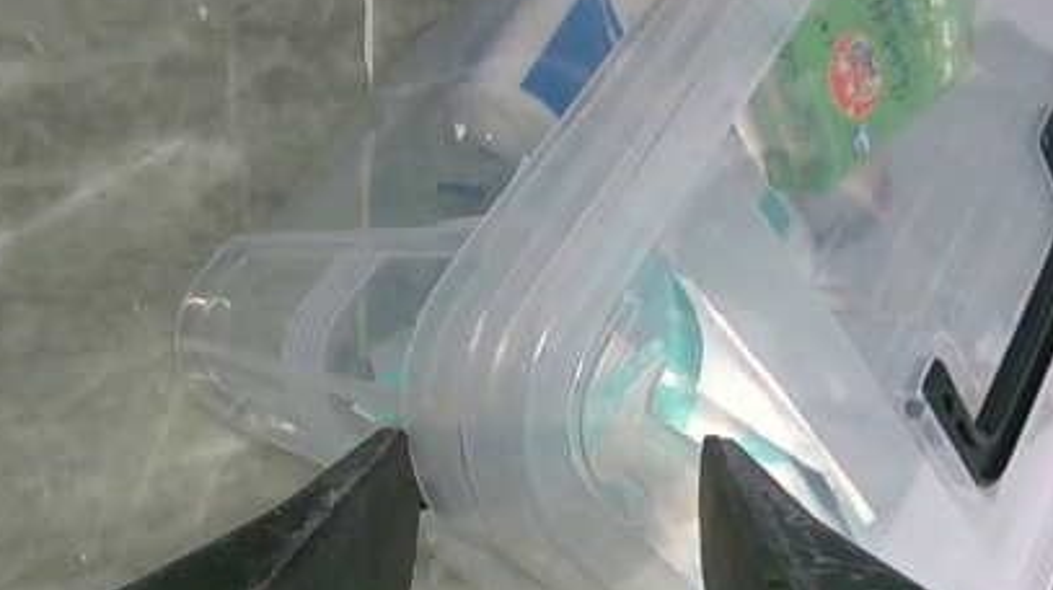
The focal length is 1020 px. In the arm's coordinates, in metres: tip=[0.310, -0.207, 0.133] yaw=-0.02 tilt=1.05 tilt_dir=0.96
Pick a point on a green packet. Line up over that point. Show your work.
Green packet: pixel (880, 40)
Spot straight below the gripper: (607, 465)
Offset right in the picture ≈ 0.065 m
Offset up in the picture ≈ 0.070 m
Picture right, in the arm's axes = (cos(yaw), sin(yaw)) = (cos(-0.02), sin(-0.02)) = (1.000, -0.020)
Picture up, in the arm's axes = (-sin(yaw), cos(yaw)) = (0.020, 1.000)
Move = offset right · picture right + offset up · picture up = 0.065 · (1.000, -0.020) + 0.070 · (0.020, 1.000) = (0.066, 0.069) m
New position = tip + move = (0.310, -0.207) + (0.066, 0.069) = (0.376, -0.138) m
Length of the move = √(0.066² + 0.069²) = 0.095 m
Lined up already (within 0.02 m)? 0.095 ≥ 0.02, so no
